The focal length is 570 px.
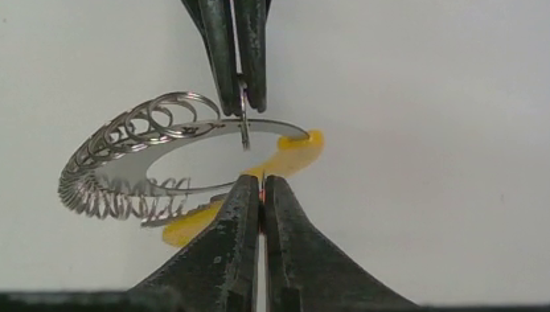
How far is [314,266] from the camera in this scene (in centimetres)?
9.1

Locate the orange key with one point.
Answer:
(263, 188)

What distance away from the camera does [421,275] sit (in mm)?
514

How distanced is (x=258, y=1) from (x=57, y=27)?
11.08 inches

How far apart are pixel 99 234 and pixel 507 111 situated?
0.467 meters

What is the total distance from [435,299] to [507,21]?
357 mm

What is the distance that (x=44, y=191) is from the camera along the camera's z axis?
14.17 inches

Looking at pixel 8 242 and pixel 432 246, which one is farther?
pixel 432 246

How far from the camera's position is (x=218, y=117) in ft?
0.593

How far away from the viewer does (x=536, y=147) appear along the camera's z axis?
64.8 centimetres

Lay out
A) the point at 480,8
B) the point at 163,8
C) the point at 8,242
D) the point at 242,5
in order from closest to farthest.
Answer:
the point at 242,5 → the point at 8,242 → the point at 163,8 → the point at 480,8

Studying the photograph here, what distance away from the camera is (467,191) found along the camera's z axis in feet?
1.871

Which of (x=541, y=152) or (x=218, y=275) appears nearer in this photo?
(x=218, y=275)

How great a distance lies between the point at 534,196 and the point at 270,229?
0.589 m

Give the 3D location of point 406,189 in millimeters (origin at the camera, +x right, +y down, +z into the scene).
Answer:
(121, 30, 527)

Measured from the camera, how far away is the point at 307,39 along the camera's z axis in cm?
50.5

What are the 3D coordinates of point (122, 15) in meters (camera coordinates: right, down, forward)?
(-0.113, -0.105, 0.415)

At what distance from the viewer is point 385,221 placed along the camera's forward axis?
50.6 cm
